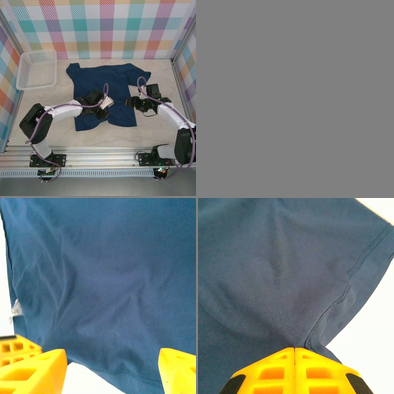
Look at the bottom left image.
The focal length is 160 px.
How far should the end effector advance along its axis to be level with the t-shirt at (115, 292)? Round it.
Answer:
12 cm
